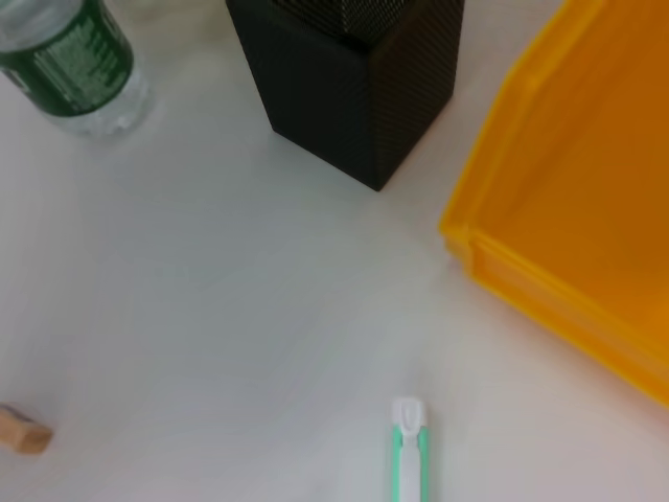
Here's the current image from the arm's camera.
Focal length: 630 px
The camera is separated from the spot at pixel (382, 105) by 25.9 centimetres.
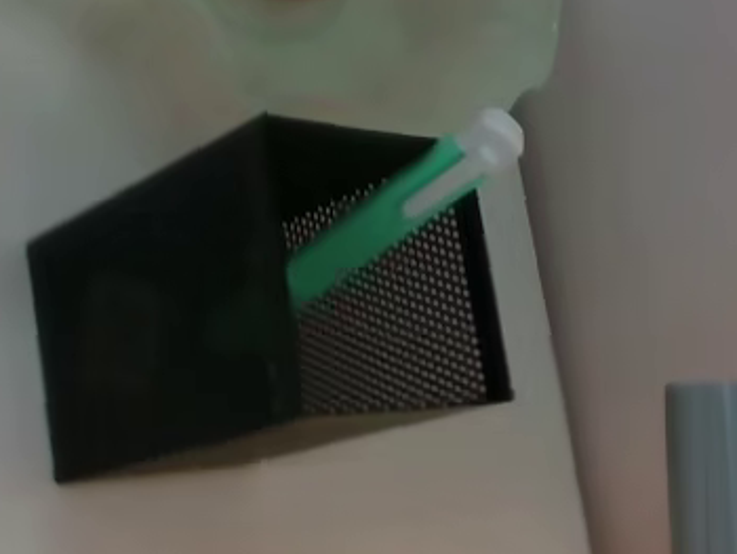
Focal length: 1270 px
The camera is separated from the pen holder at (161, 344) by 31.8 centimetres.
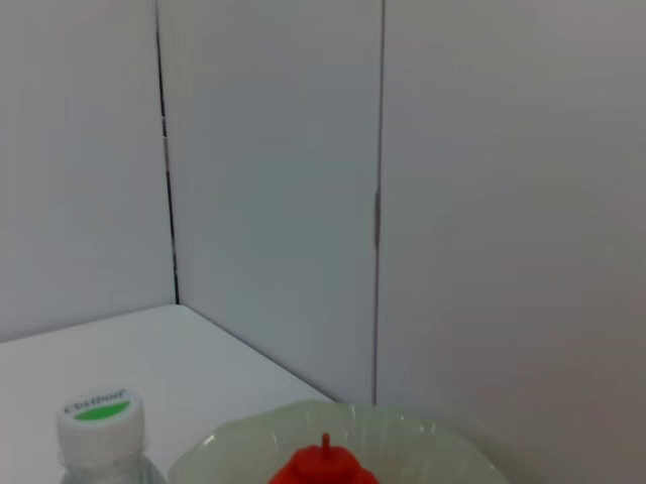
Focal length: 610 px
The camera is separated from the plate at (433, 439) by 43.8 centimetres.
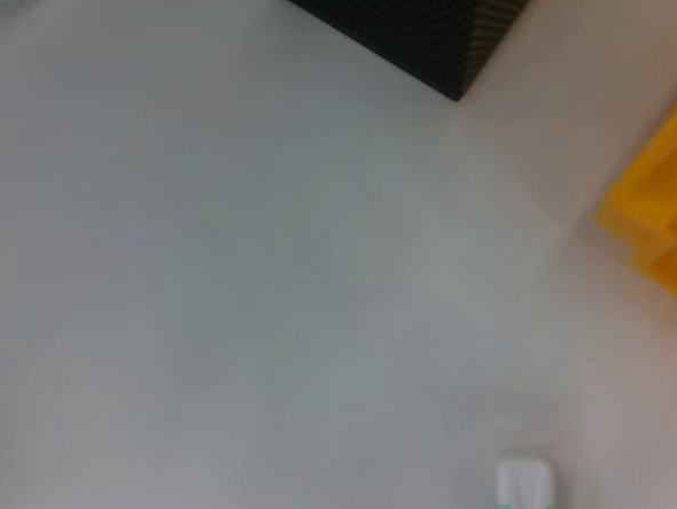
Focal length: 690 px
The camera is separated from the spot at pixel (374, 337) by 20.6 centimetres.
